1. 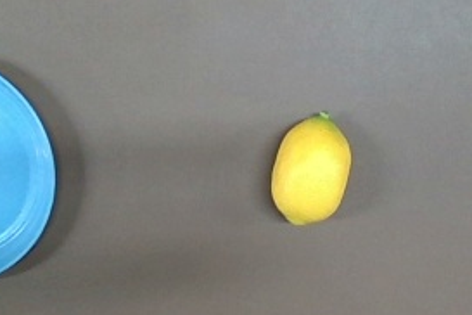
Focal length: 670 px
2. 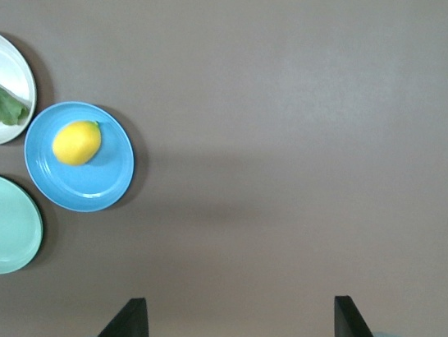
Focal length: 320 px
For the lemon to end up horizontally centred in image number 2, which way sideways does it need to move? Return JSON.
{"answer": "right"}
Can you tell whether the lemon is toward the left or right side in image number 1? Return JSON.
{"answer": "right"}
